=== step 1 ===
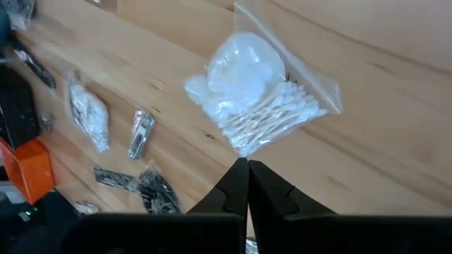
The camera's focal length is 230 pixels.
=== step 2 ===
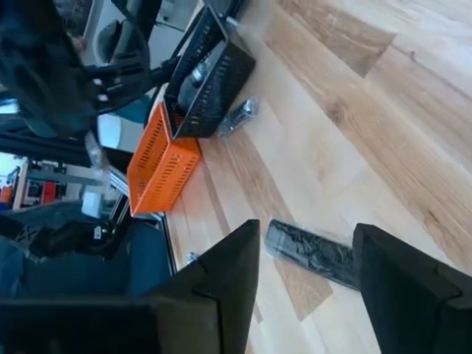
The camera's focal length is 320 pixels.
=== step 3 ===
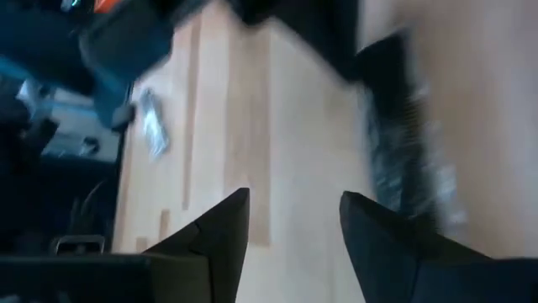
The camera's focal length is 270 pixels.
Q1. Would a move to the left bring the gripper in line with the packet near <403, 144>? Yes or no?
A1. no

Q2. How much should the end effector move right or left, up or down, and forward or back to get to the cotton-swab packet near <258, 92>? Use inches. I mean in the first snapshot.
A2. 0.5 inches right, then 0.9 inches up, then 2.6 inches forward

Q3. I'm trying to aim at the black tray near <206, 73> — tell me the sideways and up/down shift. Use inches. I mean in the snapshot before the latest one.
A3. 4.1 inches left, then 1.5 inches up

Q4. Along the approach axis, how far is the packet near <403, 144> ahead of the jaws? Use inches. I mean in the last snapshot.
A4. 1.3 inches

